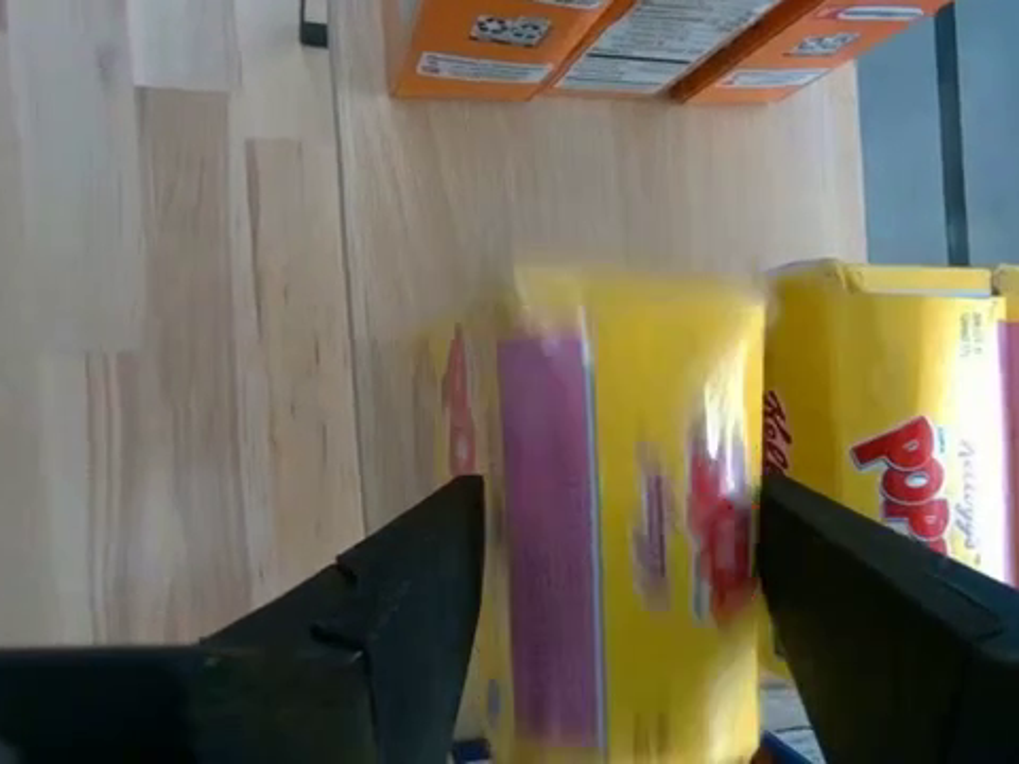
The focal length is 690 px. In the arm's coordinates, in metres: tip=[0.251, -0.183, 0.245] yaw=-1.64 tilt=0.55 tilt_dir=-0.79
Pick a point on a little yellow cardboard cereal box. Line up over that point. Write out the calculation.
Little yellow cardboard cereal box: pixel (623, 510)
Where the gripper would land: (628, 500)
Offset right in the image ≈ -0.008 m
Offset up in the image ≈ 0.000 m
Image right, in the arm's axes = (cos(yaw), sin(yaw)) = (cos(-1.64), sin(-1.64)) = (-0.069, -0.998)
Image up, in the arm's axes = (-sin(yaw), cos(yaw)) = (0.998, -0.069)
Move = offset right × image right + offset up × image up = -0.008 × (-0.069, -0.998) + 0.000 × (0.998, -0.069) = (0.001, 0.008) m
New position = tip + move = (0.251, -0.183) + (0.001, 0.008) = (0.252, -0.175) m
Distance to move = √(0.001² + 0.008²) = 0.008 m
Lined up to begin with (within 0.02 m)? 0.008 < 0.02, so yes
